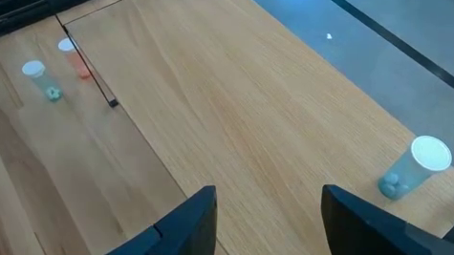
The white cap at (431, 153): nearer than 30 cm to the end effector's fingertips?
[a] Yes
[b] No

a

